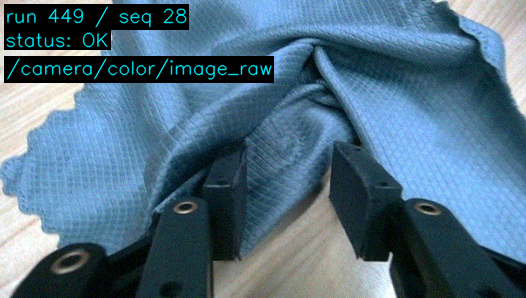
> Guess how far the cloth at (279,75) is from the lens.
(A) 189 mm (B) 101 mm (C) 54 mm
B
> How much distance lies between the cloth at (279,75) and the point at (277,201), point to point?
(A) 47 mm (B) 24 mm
A
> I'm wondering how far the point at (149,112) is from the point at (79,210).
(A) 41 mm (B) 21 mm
A
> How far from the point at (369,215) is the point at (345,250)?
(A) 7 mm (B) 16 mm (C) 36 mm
C
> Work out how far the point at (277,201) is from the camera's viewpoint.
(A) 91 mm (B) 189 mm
A
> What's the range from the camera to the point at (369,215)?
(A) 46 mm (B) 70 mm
B
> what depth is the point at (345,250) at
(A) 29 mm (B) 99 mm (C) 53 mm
B
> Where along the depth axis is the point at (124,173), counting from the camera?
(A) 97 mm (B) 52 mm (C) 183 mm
A
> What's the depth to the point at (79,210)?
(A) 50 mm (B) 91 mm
B
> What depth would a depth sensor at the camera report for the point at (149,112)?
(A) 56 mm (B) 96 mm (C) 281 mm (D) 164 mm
B
